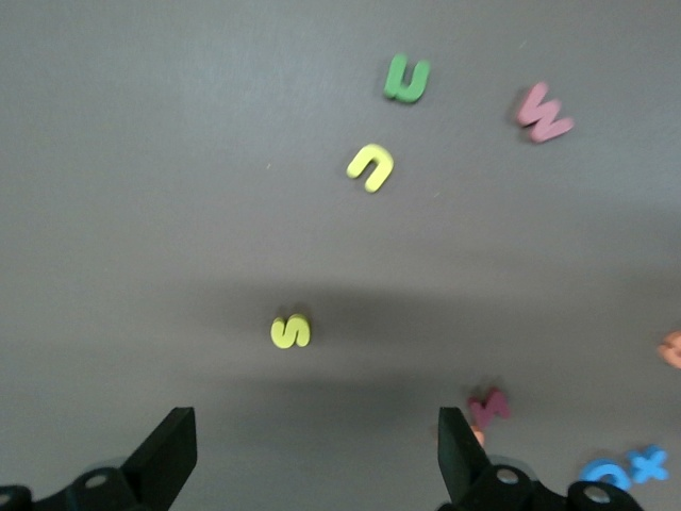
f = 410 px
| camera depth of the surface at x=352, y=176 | 25 cm |
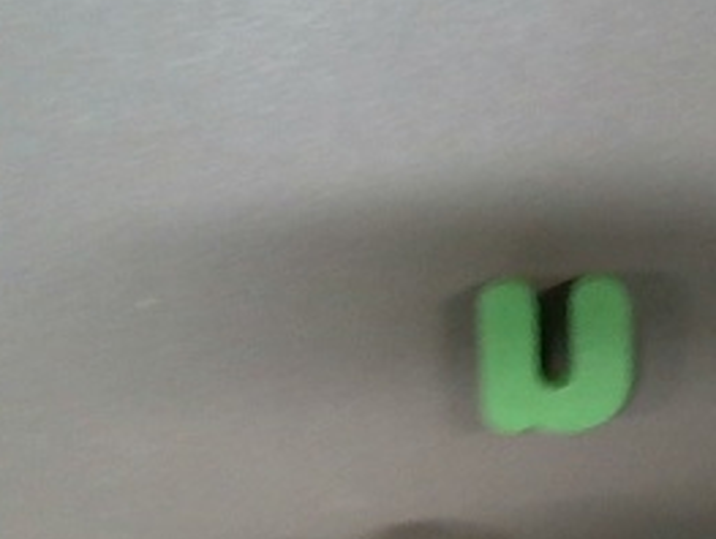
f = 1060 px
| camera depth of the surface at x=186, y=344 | 18 cm |
